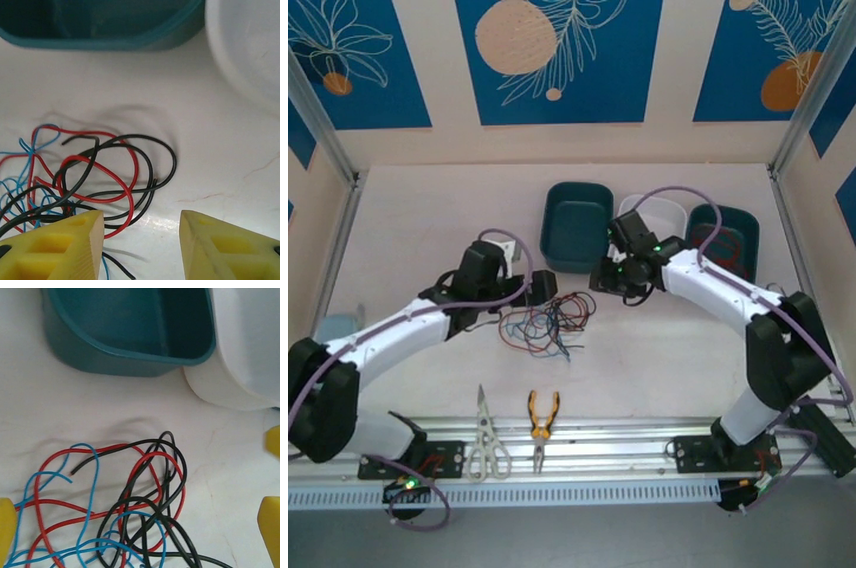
- camera view, up or down, to get the fingers pointed at the white bin at [249, 346]
= up
- Lateral offset direction of the white bin at [249, 346] relative to the TCP: left or right?
= right
- How far forward must the end effector still travel before its fingertips draw level with the white bin at [249, 346] (centimetres)? No need to be exact. Just the number.
= 32
